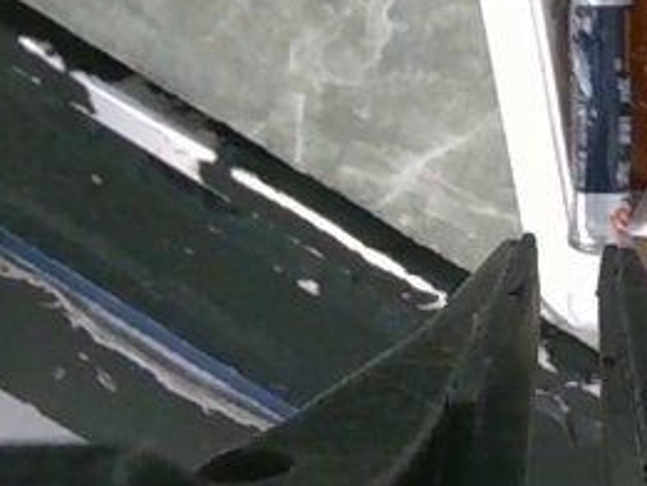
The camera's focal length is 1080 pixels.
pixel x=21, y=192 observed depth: 27.7 cm
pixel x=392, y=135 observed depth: 21.1 cm
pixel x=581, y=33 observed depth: 14.9 cm
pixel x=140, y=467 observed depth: 3.7 cm
